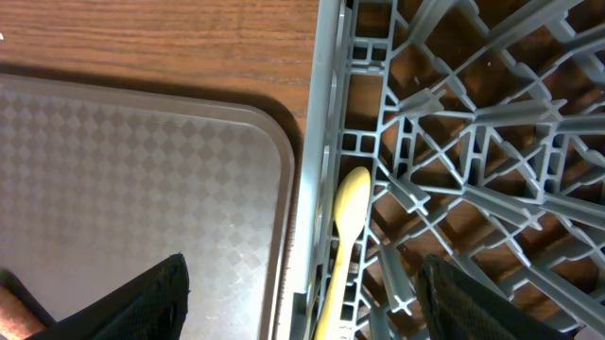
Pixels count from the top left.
Do you know how far the fingertips are from the yellow spoon? Answer in m. Reply in plain English.
Around 0.126 m to the yellow spoon.
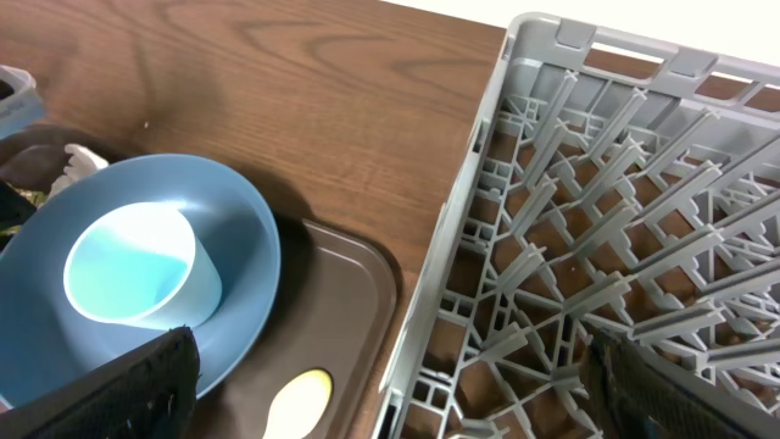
Do you know how far the fingertips are from the blue plate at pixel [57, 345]? Answer in m. Reply in plain English.
Around 0.312 m to the blue plate.
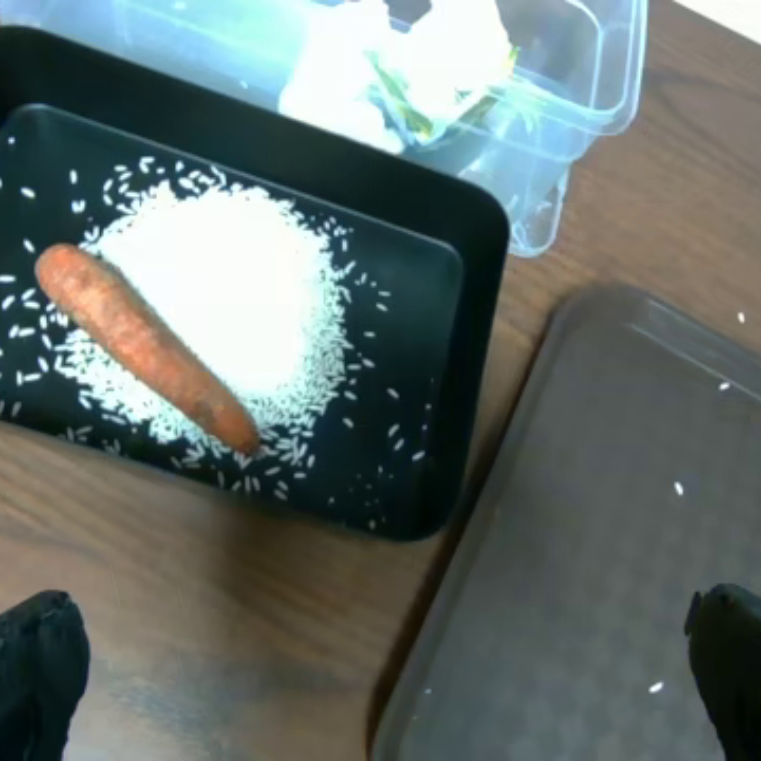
Do you know how far the fingertips are from the orange carrot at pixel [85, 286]? Answer in m. Reply in plain English.
Around 0.248 m to the orange carrot.
